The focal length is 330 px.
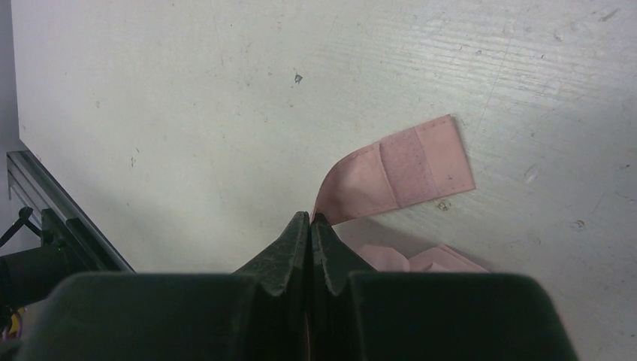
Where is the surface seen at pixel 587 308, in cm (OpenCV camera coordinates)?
(9.1, 4.3, 10.8)

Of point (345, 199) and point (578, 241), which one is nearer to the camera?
point (578, 241)

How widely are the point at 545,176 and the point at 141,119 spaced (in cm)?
28.1

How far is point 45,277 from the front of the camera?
0.37 metres

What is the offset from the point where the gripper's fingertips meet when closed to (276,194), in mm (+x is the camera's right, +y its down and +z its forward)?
(-20, -10, 39)

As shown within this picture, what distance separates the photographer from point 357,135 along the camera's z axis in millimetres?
152

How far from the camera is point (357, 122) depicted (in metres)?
0.15

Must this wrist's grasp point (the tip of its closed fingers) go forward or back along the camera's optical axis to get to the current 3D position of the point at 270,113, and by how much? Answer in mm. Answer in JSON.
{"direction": "forward", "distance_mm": 34}

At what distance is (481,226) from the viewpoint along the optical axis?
0.12m

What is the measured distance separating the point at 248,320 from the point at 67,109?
1.466 ft

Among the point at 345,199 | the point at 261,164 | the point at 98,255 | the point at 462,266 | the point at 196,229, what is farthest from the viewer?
the point at 98,255

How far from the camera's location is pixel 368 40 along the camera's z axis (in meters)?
0.14

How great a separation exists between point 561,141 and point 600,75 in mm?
22

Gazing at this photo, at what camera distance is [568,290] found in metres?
0.11

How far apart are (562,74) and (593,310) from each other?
0.08 meters

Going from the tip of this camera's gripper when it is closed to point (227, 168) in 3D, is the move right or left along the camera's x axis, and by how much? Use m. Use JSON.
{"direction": "left", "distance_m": 0.055}

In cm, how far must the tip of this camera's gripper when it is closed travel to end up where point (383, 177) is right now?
3.8

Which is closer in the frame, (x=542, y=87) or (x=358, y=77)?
(x=542, y=87)

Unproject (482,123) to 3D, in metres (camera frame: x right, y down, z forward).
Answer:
(0.062, -0.021, 0.120)

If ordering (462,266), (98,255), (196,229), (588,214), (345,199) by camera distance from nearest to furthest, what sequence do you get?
(588,214)
(462,266)
(345,199)
(196,229)
(98,255)

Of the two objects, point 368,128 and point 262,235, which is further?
point 262,235

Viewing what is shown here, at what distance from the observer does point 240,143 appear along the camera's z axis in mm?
201

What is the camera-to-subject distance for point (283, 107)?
0.581 feet

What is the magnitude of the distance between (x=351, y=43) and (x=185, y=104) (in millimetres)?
137

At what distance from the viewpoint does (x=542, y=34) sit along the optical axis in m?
0.11

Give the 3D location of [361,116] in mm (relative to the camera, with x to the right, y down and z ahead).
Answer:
(21, -29, 150)

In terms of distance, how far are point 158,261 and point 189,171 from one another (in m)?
0.10
